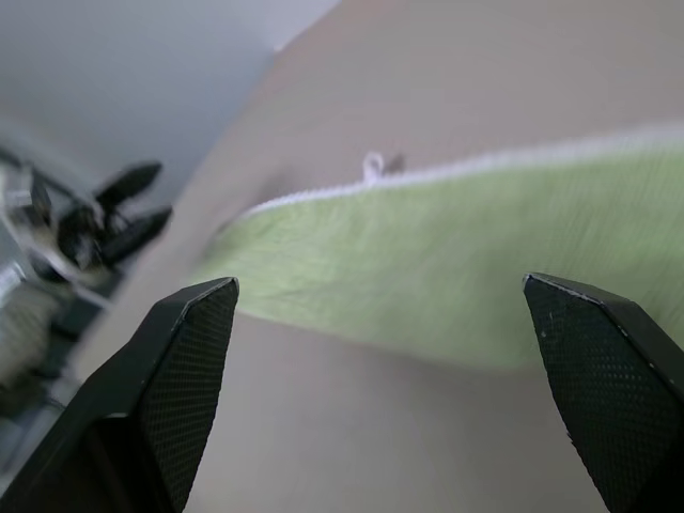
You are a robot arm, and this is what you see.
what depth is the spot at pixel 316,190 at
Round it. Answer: Roughly 37 cm.
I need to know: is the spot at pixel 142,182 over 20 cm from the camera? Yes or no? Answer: Yes.
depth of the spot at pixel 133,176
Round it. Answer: 42 cm.
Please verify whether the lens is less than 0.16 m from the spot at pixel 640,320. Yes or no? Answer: Yes.
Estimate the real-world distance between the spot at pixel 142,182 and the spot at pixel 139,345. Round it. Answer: ~42 cm
